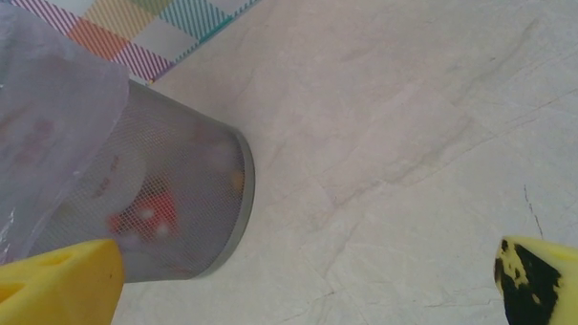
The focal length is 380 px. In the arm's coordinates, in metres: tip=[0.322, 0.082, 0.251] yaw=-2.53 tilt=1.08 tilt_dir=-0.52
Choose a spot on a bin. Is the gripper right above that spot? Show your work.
Bin: at (166, 188)
Going straight down, the gripper lands at: (521, 284)
Error right in the picture ≈ -0.280 m
Error up in the picture ≈ 0.097 m
Picture right, in the arm's axes = (cos(yaw), sin(yaw)) = (cos(-2.53), sin(-2.53)) = (-0.819, -0.574)
Picture up, in the arm's axes = (-sin(yaw), cos(yaw)) = (0.574, -0.819)
Move = error right * picture right + error up * picture up = -0.280 * (-0.819, -0.574) + 0.097 * (0.574, -0.819) = (0.285, 0.081) m
New position = tip + move = (0.322, 0.082) + (0.285, 0.081) = (0.607, 0.163) m
Distance to move = sqrt(0.285^2 + 0.081^2) = 0.296 m
Lined up (within 0.02 m)? 0.296 >= 0.02, so no
